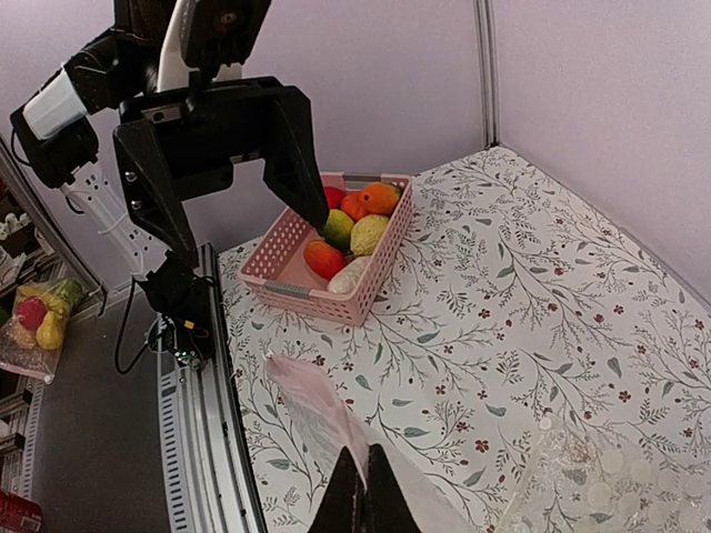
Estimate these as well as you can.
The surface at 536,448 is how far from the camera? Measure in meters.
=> 0.375 meters.
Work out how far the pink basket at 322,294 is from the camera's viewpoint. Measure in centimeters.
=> 51.3 centimeters.
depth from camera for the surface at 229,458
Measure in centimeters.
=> 44.6 centimeters.
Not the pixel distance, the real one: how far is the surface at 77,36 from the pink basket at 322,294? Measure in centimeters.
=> 63.4 centimeters.
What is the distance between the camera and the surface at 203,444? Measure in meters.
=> 0.465 meters.
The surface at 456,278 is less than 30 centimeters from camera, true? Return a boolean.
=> False
